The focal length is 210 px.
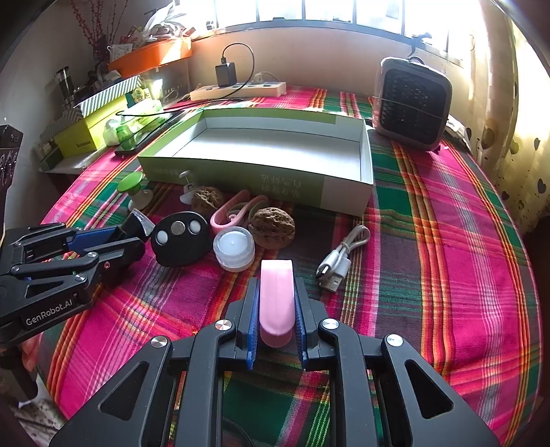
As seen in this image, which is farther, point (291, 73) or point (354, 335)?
point (291, 73)

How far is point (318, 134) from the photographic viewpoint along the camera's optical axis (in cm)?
26.3

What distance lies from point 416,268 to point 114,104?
652 millimetres

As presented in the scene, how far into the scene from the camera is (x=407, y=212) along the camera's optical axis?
17.1 centimetres

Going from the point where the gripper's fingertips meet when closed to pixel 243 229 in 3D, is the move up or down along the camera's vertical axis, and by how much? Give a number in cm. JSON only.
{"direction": "up", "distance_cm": 3.8}

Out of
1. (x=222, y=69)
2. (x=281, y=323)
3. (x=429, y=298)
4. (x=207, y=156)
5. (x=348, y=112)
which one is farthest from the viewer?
(x=222, y=69)

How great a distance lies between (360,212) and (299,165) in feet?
0.290

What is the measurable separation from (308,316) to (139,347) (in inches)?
4.55

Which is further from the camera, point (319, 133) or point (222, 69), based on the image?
point (222, 69)

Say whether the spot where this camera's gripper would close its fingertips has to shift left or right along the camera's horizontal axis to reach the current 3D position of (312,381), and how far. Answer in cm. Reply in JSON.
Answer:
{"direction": "right", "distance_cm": 2.0}

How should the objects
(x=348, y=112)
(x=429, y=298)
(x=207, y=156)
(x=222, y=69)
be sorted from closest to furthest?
(x=429, y=298) → (x=207, y=156) → (x=348, y=112) → (x=222, y=69)

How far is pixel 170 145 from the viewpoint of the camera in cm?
24.0

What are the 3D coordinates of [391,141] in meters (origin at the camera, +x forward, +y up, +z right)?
(0.261, 0.133, 0.176)

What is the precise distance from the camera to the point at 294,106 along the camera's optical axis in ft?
1.187

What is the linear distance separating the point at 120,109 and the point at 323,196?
56.7cm

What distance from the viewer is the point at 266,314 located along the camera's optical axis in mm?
98

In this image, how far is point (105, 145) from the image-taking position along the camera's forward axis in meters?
0.357

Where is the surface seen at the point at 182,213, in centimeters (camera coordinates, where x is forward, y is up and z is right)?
(15.0, 1.3, -6.9)

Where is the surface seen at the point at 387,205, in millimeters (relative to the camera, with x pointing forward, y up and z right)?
(177, 24, 107)

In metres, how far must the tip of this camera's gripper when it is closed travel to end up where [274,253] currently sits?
0.030

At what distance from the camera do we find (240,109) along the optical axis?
266 mm

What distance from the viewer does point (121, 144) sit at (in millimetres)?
330

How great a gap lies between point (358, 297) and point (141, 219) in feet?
0.560

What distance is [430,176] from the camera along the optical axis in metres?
0.211

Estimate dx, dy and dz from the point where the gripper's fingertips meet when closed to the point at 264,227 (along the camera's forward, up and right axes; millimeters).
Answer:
(9, 39, -7)

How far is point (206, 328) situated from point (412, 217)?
18.9cm

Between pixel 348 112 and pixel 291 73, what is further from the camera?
pixel 291 73
